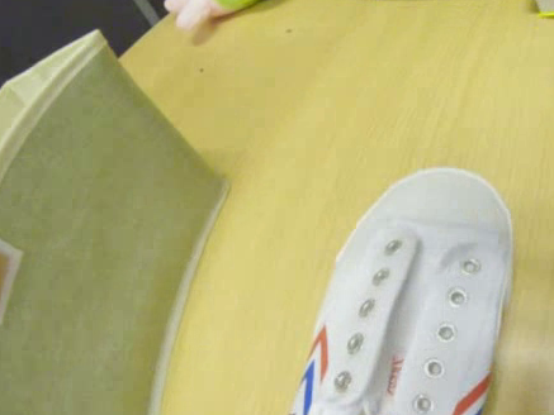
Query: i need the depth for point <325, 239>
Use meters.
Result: 0.251 meters
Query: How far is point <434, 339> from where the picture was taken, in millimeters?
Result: 158 millimeters
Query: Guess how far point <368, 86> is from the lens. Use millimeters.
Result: 322 millimeters
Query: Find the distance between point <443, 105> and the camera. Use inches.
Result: 10.9 inches
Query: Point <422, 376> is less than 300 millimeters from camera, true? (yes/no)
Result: yes
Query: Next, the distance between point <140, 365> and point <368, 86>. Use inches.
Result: 11.6 inches
